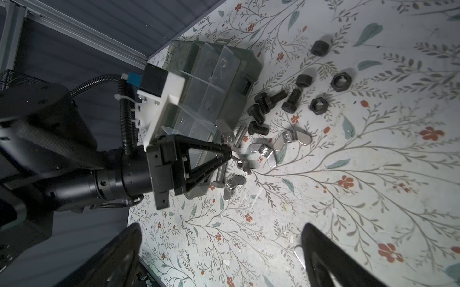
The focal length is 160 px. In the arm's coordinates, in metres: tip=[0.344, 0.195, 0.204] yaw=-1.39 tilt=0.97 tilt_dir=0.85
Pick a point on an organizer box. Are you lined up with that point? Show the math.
Organizer box: at (214, 74)
Spot straight below the gripper: (308, 201)
Offset right in the image: about -0.127 m
Offset up in the image: about 0.219 m
Image right, in the arm's axes = (cos(yaw), sin(yaw)) = (cos(-1.39), sin(-1.39)) = (0.180, -0.984)
Image up, in the arm's axes = (-sin(yaw), cos(yaw)) = (0.984, 0.180)
Move = offset right * image right + offset up * image up = -0.127 * (0.180, -0.984) + 0.219 * (0.984, 0.180) = (0.193, 0.164) m
Goal = tip + move = (0.344, 0.195) + (0.193, 0.164) = (0.537, 0.359) m
Distance to move = sqrt(0.193^2 + 0.164^2) = 0.253 m
Lined up (within 0.02 m)? 0.253 >= 0.02, so no
